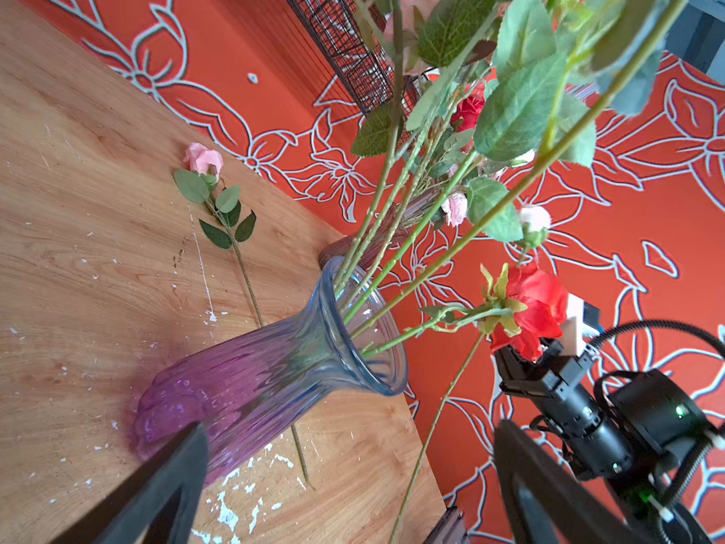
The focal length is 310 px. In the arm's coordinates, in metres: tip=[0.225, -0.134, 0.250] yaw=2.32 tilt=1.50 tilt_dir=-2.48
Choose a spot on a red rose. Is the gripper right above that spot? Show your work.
Red rose: at (536, 288)
Spot straight below the gripper: below the image
Offset right in the image: about 0.167 m
Offset up in the image: about 0.169 m
Image right, in the arm's axes = (cos(yaw), sin(yaw)) = (cos(2.32), sin(2.32)) = (-0.681, 0.732)
Image up, in the arm's axes = (-sin(yaw), cos(yaw)) = (-0.732, -0.681)
Move = offset right * image right + offset up * image up = 0.167 * (-0.681, 0.732) + 0.169 * (-0.732, -0.681) = (-0.237, 0.007) m
Target = tip + move = (0.225, -0.134) + (-0.237, 0.007) = (-0.012, -0.127) m
Length of the move = sqrt((-0.237)^2 + 0.007^2) = 0.237 m
Lined up (within 0.02 m)? 0.237 >= 0.02, so no
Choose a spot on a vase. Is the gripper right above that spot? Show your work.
Vase: at (246, 386)
Spot straight below the gripper: below the image
Offset right in the image: about 0.037 m
Offset up in the image: about 0.093 m
Image right, in the arm's axes = (cos(yaw), sin(yaw)) = (cos(2.32), sin(2.32)) = (-0.681, 0.732)
Image up, in the arm's axes = (-sin(yaw), cos(yaw)) = (-0.732, -0.681)
Move = offset right * image right + offset up * image up = 0.037 * (-0.681, 0.732) + 0.093 * (-0.732, -0.681) = (-0.093, -0.036) m
Target = tip + move = (0.225, -0.134) + (-0.093, -0.036) = (0.132, -0.170) m
Length of the move = sqrt((-0.093)^2 + (-0.036)^2) = 0.100 m
Lined up (within 0.02 m)? 0.100 >= 0.02, so no
